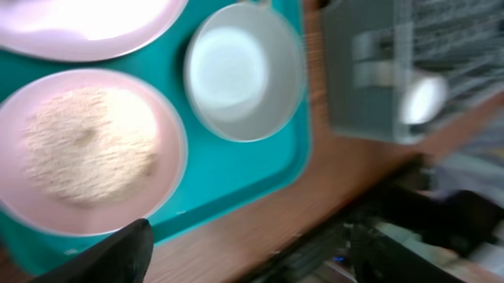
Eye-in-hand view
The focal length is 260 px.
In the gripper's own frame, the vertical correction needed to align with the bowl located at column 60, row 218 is 66 millimeters down.
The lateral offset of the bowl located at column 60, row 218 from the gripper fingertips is 147 millimeters left.
